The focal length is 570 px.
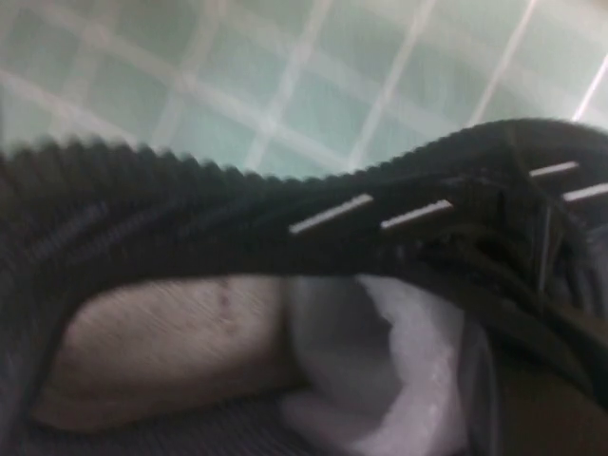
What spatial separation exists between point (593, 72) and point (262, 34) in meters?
0.173

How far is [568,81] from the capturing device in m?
0.302

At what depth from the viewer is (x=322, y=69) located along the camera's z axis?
0.996 ft

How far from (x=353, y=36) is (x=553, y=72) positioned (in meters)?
0.105

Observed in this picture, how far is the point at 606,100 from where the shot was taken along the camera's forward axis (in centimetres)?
30.3

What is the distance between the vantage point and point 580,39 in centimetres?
29.9

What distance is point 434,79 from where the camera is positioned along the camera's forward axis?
0.304 metres

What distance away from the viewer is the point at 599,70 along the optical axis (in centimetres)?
30.1

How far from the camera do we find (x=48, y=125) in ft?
1.021

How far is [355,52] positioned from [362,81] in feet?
0.049

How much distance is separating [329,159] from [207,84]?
7.5cm

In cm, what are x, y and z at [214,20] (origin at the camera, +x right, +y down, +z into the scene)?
(-4.5, -11.4, 30.1)

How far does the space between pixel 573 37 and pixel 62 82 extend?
267mm

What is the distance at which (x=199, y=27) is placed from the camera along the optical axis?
0.988 feet

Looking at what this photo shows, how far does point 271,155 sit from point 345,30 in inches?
2.94

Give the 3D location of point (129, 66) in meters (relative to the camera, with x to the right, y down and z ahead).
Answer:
(-0.091, -0.092, 0.305)

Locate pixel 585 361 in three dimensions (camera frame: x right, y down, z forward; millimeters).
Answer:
(45, 19, 93)

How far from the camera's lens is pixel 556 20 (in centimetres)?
29.6
